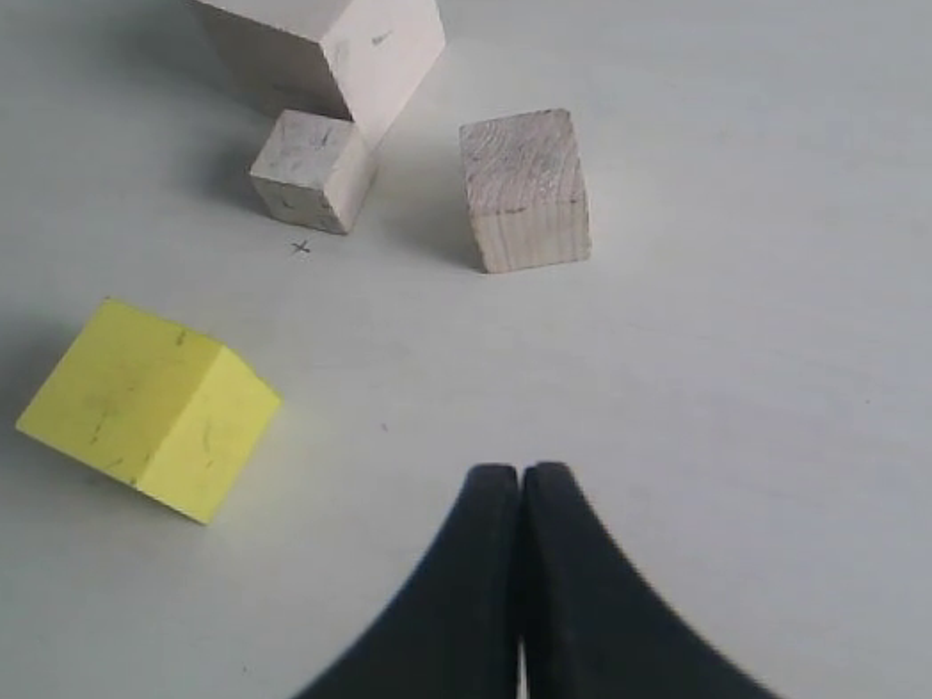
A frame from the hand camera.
Jaw opening for the tiny wood cube at pixel (x=312, y=173) in millimeters? Answer in a sentence. My estimate is 50 millimeters.
Which of the tiny wood cube at pixel (x=312, y=173) and the yellow cube at pixel (x=146, y=399) is the camera farther from? Answer in a sentence. The farther one is the tiny wood cube.
Find the true width of the yellow cube at pixel (x=146, y=399). I need it in millimeters. Tell me briefly. 82 millimeters wide.
